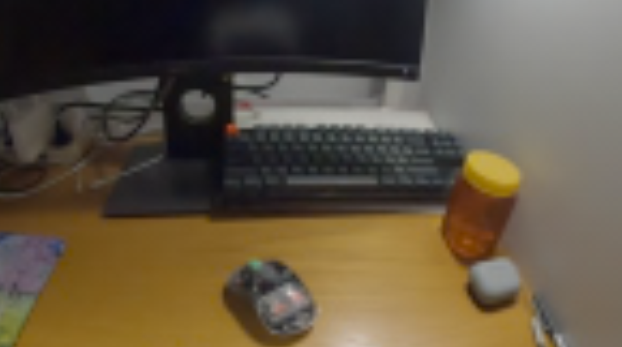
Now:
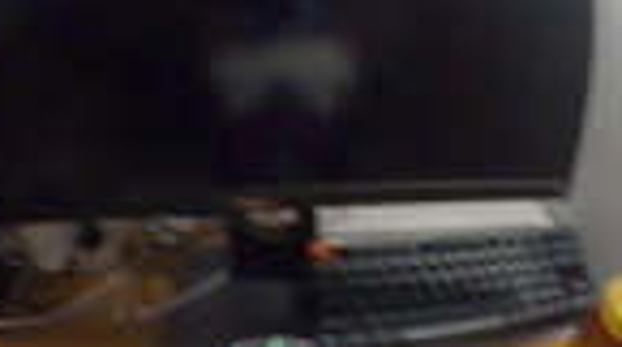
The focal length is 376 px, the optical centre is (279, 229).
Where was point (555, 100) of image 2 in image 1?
[393, 6]
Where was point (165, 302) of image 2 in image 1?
[113, 175]
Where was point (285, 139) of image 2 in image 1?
[198, 29]
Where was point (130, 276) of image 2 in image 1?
[89, 164]
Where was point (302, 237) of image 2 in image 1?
[221, 123]
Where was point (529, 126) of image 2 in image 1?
[371, 23]
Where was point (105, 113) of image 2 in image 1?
[91, 15]
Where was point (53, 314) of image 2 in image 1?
[25, 193]
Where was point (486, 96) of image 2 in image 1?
[333, 3]
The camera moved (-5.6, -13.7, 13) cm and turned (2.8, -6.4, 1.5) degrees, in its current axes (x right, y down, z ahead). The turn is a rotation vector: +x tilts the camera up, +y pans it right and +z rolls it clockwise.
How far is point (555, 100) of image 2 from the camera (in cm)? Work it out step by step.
Match in image 1: (393, 6)
Lens distortion: too large to triangulate
Depth by eye ≈ 22.3 cm
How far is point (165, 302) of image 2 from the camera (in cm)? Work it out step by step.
Match in image 1: (113, 175)
Lens distortion: too large to triangulate
Depth by eye ≈ 44.1 cm
